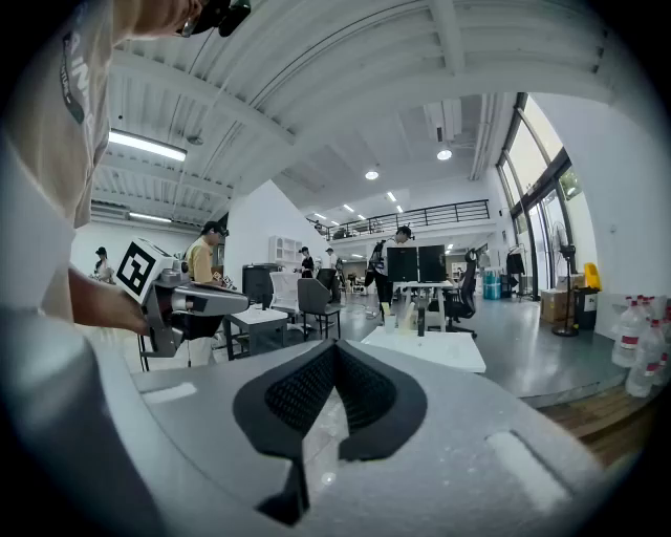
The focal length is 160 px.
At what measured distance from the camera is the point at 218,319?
20.5 centimetres

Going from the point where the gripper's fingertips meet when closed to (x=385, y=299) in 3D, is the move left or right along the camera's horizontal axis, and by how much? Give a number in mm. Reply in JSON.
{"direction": "right", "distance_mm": 745}

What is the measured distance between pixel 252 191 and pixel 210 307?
295.3 cm

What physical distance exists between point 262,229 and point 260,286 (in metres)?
1.75

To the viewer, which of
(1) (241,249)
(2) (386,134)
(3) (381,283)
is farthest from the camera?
(2) (386,134)

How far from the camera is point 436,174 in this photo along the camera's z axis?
18.022 feet

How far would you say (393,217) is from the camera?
711.1cm

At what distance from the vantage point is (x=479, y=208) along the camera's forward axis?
4827 millimetres

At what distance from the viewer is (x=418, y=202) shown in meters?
6.29

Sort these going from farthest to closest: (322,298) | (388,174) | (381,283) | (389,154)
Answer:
(388,174), (389,154), (381,283), (322,298)

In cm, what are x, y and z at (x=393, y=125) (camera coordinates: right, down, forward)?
(187.4, -450.5, 400.2)

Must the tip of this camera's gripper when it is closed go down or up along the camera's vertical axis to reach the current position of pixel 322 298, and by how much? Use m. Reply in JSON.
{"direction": "down", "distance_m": 0.320}

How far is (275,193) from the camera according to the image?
3.98 metres

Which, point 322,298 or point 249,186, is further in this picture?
point 249,186

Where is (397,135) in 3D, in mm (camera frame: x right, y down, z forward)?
(2151, -4457, 4415)

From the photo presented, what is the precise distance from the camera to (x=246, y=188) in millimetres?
2402

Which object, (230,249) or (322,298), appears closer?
(322,298)

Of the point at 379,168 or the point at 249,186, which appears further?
the point at 379,168

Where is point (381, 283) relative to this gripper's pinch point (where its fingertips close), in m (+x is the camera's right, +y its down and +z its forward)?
(0.682, 0.237, 2.199)

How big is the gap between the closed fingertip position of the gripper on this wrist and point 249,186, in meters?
3.04

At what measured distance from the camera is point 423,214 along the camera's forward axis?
6155 mm

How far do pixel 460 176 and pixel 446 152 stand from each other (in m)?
2.00

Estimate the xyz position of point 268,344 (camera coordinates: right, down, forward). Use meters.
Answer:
(-0.709, 0.852, 1.507)

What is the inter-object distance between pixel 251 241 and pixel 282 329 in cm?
244.5

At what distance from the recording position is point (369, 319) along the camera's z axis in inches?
114.98

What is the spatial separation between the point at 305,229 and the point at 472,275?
15.345 feet

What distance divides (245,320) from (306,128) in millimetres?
2093
